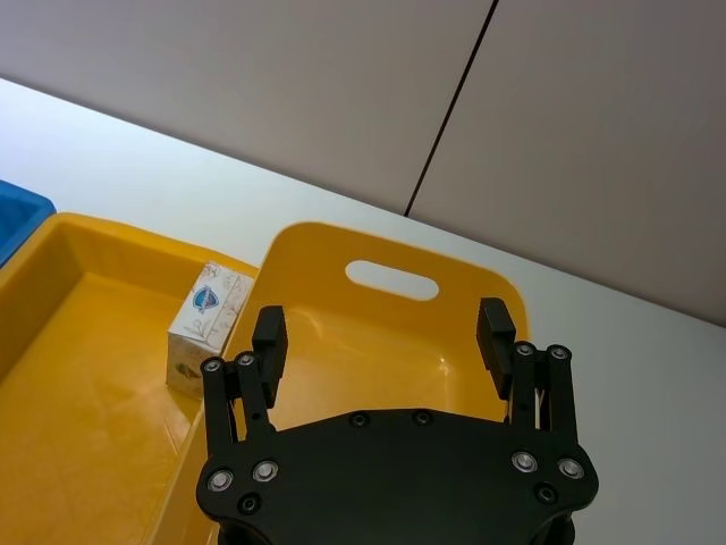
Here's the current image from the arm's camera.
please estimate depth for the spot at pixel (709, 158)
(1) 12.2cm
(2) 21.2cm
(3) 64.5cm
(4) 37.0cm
(4)
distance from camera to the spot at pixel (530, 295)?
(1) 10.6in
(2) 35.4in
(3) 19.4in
(3)
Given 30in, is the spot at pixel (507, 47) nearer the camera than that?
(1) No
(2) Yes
(2)
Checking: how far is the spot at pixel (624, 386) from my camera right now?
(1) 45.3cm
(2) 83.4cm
(1)
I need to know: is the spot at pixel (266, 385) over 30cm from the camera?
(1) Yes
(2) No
(2)
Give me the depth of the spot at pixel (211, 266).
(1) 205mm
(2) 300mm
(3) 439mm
(2)
